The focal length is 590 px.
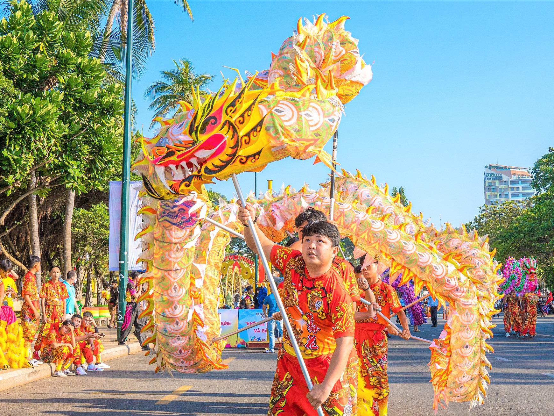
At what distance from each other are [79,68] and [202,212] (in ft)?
41.7

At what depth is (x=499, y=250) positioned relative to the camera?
4159 cm

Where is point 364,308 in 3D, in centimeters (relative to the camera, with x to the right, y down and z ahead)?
(100, 114, 668)

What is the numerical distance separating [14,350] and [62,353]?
0.87 metres

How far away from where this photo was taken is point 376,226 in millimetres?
7164

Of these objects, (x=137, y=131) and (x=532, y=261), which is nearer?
(x=532, y=261)

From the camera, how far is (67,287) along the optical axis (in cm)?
1162

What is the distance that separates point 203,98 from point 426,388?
6281 millimetres

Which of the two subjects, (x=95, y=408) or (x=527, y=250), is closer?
(x=95, y=408)

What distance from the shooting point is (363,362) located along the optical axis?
6.66m

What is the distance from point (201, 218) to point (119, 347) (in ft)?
32.0

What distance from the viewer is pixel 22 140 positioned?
49.7ft

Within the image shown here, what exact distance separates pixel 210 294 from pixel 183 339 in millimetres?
690

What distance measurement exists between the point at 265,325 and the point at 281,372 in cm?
1239

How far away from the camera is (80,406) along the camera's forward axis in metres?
7.50

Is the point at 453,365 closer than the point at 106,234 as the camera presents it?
Yes

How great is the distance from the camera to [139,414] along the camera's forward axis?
7.03 meters

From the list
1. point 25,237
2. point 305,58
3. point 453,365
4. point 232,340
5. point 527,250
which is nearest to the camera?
point 305,58

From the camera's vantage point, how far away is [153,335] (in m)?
5.39

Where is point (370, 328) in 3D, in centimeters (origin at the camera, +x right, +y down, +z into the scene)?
(107, 138, 672)

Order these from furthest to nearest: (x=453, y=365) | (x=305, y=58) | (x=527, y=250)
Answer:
1. (x=527, y=250)
2. (x=453, y=365)
3. (x=305, y=58)

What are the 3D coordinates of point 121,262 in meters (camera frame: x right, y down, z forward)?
(-3.68, 1.30, 13.89)

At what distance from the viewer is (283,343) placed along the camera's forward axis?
3.91 metres
